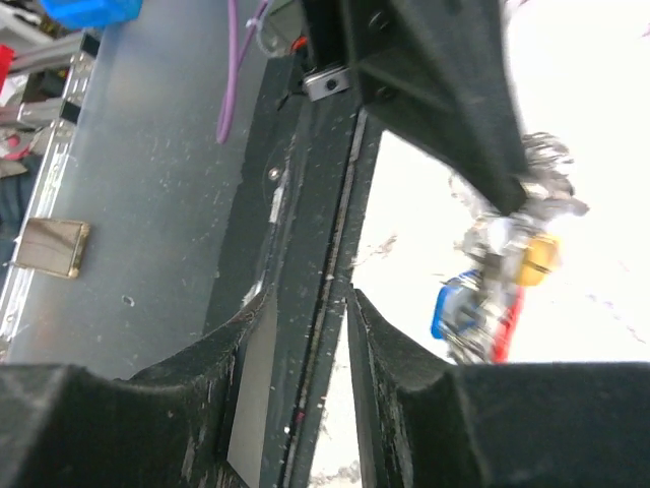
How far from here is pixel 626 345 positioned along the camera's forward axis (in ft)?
0.775

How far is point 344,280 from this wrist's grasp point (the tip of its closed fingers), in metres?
0.196

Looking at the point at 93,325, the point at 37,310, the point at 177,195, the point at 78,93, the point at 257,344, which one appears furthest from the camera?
the point at 78,93

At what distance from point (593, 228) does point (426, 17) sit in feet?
0.687

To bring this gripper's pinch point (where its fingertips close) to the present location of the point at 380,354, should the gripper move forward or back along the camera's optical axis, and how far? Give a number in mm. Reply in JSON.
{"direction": "back", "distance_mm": 63}

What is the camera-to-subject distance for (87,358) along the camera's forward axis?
0.493 metres

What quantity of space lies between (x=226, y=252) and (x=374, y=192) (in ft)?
0.550

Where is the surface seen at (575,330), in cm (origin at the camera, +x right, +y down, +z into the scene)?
(15.7, 5.4, 25.0)

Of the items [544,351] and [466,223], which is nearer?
[544,351]

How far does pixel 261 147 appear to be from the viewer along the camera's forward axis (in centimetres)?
41.6

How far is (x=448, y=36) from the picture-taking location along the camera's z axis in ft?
0.384

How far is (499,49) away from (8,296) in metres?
0.771

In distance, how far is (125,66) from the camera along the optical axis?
596 millimetres

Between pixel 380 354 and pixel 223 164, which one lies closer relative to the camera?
pixel 380 354

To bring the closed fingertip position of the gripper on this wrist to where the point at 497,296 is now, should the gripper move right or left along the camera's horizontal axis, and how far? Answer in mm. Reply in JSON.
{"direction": "right", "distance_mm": 64}

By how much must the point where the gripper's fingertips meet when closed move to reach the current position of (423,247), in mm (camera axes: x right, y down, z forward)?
(80, -19, 162)

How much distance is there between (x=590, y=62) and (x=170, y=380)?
0.335 m

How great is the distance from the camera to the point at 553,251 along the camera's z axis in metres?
0.128

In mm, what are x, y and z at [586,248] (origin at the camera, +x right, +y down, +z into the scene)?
(168, 2, 256)

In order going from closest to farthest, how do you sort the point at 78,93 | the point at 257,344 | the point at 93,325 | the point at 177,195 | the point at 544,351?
the point at 257,344, the point at 544,351, the point at 177,195, the point at 93,325, the point at 78,93

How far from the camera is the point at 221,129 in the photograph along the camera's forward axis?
449 mm

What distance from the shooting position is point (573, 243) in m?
0.261

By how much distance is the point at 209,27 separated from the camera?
507mm

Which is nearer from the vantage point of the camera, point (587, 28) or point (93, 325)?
point (587, 28)

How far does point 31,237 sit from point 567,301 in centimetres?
70.4

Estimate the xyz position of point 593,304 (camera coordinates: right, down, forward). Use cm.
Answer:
(16.7, 3.7, 24.8)

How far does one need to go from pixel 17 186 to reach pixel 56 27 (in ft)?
4.101
